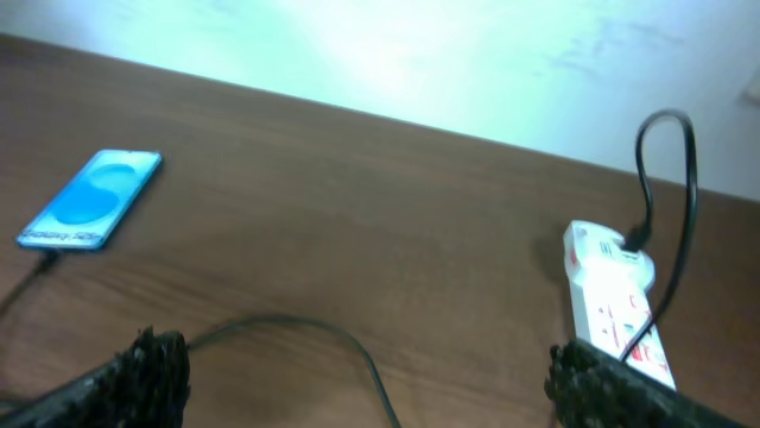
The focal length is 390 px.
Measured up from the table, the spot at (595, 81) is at 119 millimeters.
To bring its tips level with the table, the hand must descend 204 millimeters.
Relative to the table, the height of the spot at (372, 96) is 30 millimeters.
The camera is 292 millimeters above the table.
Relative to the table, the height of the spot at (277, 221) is 0 millimeters.
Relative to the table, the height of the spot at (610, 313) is 25 millimeters.
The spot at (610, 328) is 25 millimeters above the table.
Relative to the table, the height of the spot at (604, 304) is 26 millimeters.
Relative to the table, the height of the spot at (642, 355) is 26 millimeters.
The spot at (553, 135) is 32 millimeters above the table.
